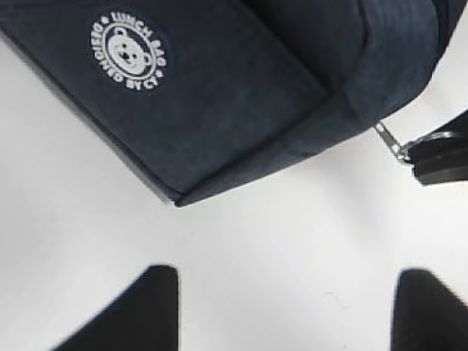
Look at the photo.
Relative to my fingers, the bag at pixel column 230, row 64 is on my left.
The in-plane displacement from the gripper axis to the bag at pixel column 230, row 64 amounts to 2.0 cm left and 2.4 cm up.
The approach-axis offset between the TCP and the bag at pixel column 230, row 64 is 11.8 cm.
